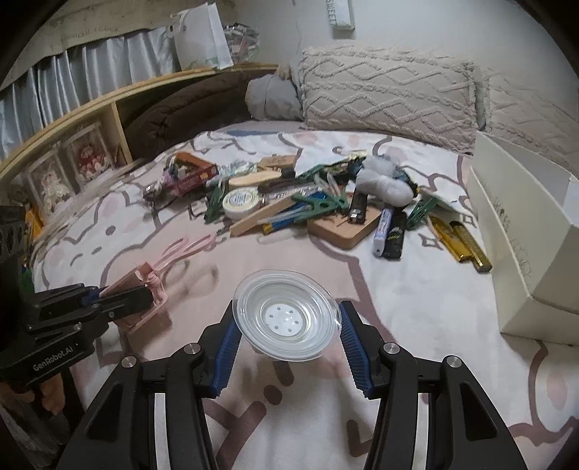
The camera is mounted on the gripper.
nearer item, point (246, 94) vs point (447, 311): Point (447, 311).
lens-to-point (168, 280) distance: 0.213 meters.
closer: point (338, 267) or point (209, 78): Point (338, 267).
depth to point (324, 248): 0.230 meters.
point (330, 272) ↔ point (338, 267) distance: 0.010 meters.
